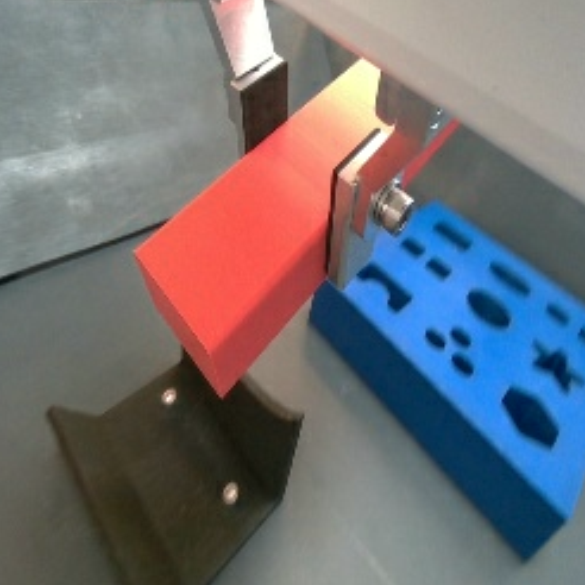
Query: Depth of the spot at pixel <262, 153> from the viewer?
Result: ~15 cm
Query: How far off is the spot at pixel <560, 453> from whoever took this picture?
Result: ~27 cm
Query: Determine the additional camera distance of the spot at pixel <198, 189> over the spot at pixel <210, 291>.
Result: ~34 cm
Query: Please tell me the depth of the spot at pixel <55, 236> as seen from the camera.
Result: ~35 cm
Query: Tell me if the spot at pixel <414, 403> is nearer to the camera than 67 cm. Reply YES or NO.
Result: YES
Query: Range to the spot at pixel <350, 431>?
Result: ~31 cm
